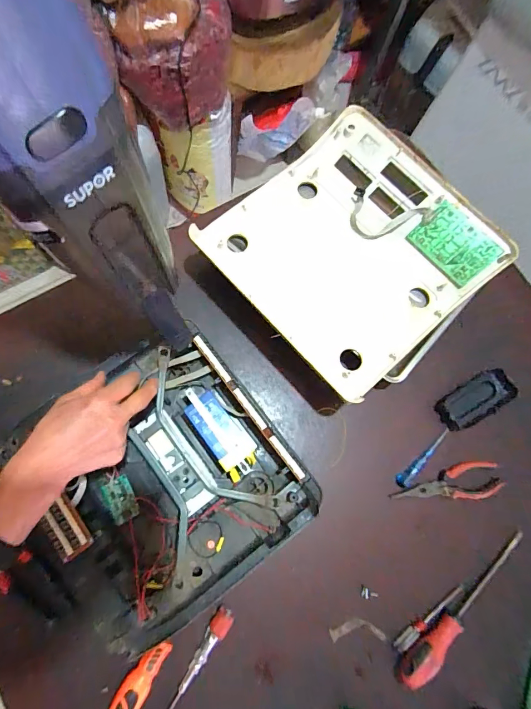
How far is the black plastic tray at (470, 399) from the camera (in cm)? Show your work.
Edge pixels: (440, 422), (509, 378)
Actual span across the line of sight ≈ 12.1 cm
Span in the image = √((509 − 440)² + (422 − 378)²) = 82 px
Focal length ≈ 380 px
Distance from the camera = focal length × actual span ÷ span in the image = 380 × 12.1 ÷ 82 = 56.1 cm
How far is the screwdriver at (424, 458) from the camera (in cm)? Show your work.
Edge pixels: (395, 482), (449, 430)
Actual span across the line of sight ≈ 10.9 cm
Span in the image = √((449 − 395)² + (482 − 430)²) = 75 px
Distance from the camera = focal length × actual span ÷ span in the image = 380 × 10.9 ÷ 75 = 55.2 cm
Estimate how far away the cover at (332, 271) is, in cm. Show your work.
Edge pixels: (272, 176), (436, 341)
Actual span across the line of sight ≈ 34.5 cm
Span in the image = √((436 − 272)² + (341 − 176)²) = 233 px
Distance from the camera = focal length × actual span ÷ span in the image = 380 × 34.5 ÷ 233 = 56.3 cm
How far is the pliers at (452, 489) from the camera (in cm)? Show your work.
Edge pixels: (391, 494), (496, 494)
Actual span across the line of sight ≈ 14.8 cm
Span in the image = 496 − 391 = 105 px
Distance from the camera = focal length × actual span ÷ span in the image = 380 × 14.8 ÷ 105 = 53.6 cm
